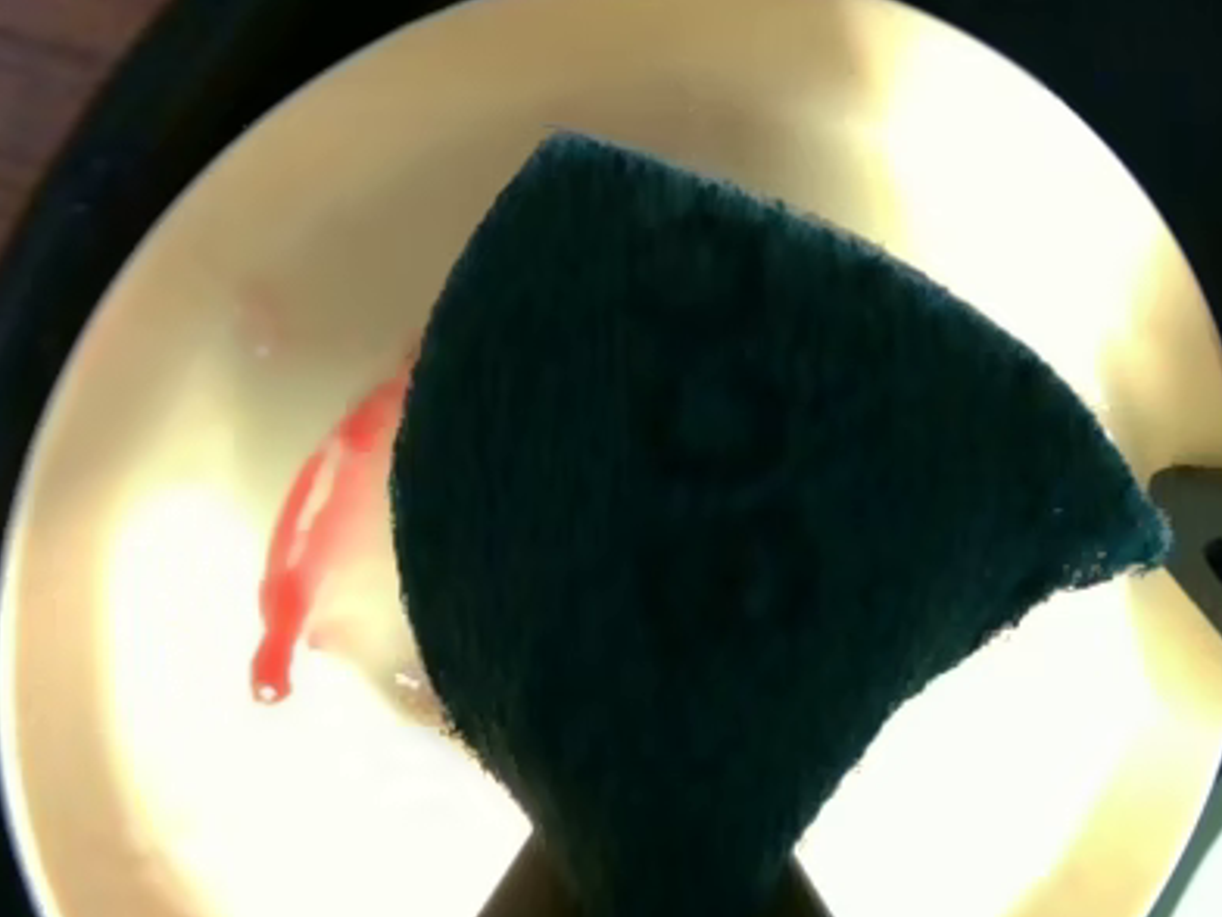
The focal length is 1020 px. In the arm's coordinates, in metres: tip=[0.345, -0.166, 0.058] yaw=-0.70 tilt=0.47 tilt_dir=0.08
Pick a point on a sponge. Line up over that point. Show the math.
Sponge: at (752, 475)
Spot straight below the gripper: (505, 658)
Gap right in the image ≈ 0.000 m
Gap up in the image ≈ 0.038 m
Image right, in the arm's axes = (cos(yaw), sin(yaw)) = (cos(-0.70), sin(-0.70)) = (0.765, -0.644)
Image up, in the arm's axes = (-sin(yaw), cos(yaw)) = (0.644, 0.765)
Move = gap right × image right + gap up × image up = 0.000 × (0.765, -0.644) + 0.038 × (0.644, 0.765) = (0.024, 0.029) m
Target = tip + move = (0.345, -0.166) + (0.024, 0.029) = (0.369, -0.137) m
Distance to move = √(0.024² + 0.029²) = 0.038 m
Lined up to begin with (within 0.02 m)? 0.038 ≥ 0.02, so no
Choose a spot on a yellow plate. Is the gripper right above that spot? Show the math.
Yellow plate: at (266, 846)
Spot straight below the gripper: (505, 658)
Gap right in the image ≈ -0.035 m
Gap up in the image ≈ -0.025 m
Image right, in the arm's axes = (cos(yaw), sin(yaw)) = (cos(-0.70), sin(-0.70)) = (0.765, -0.644)
Image up, in the arm's axes = (-sin(yaw), cos(yaw)) = (0.644, 0.765)
Move = gap right × image right + gap up × image up = -0.035 × (0.765, -0.644) + (-0.025) × (0.644, 0.765) = (-0.043, 0.003) m
Target = tip + move = (0.345, -0.166) + (-0.043, 0.003) = (0.302, -0.163) m
Distance to move = √((-0.043)² + 0.003²) = 0.043 m
Lined up (within 0.02 m)? 0.043 ≥ 0.02, so no
